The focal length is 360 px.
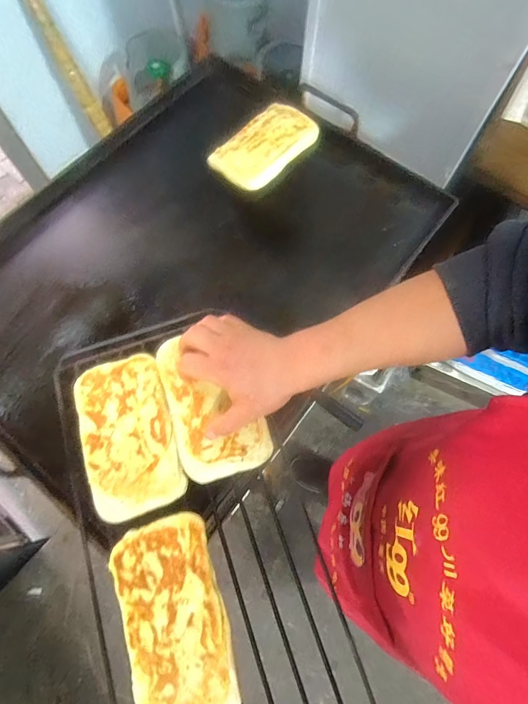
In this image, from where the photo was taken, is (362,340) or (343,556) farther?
(343,556)

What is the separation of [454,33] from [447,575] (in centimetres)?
105.3

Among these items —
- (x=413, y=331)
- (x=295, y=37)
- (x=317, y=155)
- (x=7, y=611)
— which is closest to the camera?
(x=413, y=331)

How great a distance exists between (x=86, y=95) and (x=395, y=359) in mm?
1249

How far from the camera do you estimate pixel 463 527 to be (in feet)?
0.895

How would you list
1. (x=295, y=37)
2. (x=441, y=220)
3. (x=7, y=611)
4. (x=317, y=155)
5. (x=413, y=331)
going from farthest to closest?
(x=295, y=37) → (x=7, y=611) → (x=317, y=155) → (x=441, y=220) → (x=413, y=331)

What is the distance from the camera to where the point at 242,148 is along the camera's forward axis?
0.574 m

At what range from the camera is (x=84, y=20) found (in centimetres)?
107.8

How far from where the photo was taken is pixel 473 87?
929mm

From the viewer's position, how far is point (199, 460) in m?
0.384

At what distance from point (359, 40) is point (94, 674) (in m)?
1.912

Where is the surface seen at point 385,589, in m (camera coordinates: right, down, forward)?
(0.139, 0.271, 0.382)

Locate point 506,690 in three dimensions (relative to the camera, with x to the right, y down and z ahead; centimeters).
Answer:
(16.3, 22.8, 21.8)

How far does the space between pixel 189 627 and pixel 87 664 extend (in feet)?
3.885

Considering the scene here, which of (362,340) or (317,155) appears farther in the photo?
(317,155)

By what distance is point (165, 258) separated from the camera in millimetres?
541

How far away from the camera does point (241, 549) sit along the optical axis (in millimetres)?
1184

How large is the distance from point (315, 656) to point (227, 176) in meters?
1.352

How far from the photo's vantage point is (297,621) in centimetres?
108.3

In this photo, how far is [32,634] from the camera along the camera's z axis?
1097mm

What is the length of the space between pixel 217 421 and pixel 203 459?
0.048m

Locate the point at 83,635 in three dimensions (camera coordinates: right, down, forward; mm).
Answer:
(-582, 928, 1129)
